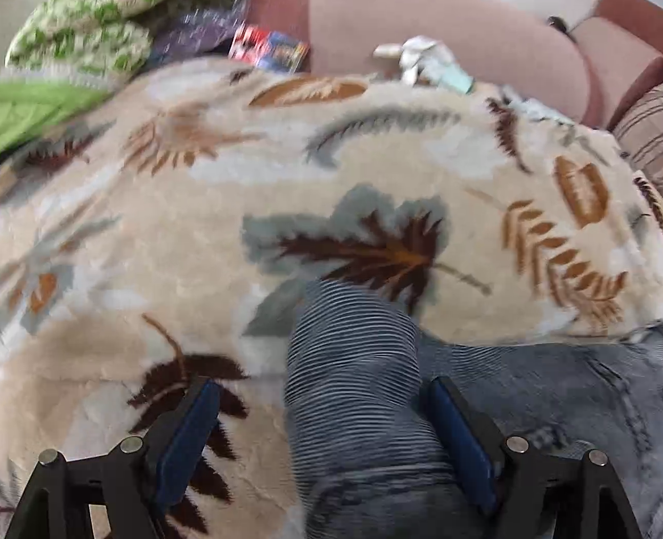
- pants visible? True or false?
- True.
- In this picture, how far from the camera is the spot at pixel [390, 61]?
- Close to 41.9 centimeters.
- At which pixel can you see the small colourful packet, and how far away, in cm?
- [270, 47], 38.5 centimeters
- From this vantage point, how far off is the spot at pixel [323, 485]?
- Its depth is about 7.8 centimeters.
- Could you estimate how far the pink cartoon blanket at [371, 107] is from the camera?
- I can't answer that: there isn't a pink cartoon blanket in the photo.
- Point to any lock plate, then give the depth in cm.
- I'd need a view that shows the lock plate, and this one doesn't.
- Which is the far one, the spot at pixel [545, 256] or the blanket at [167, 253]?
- My answer is the spot at pixel [545, 256].
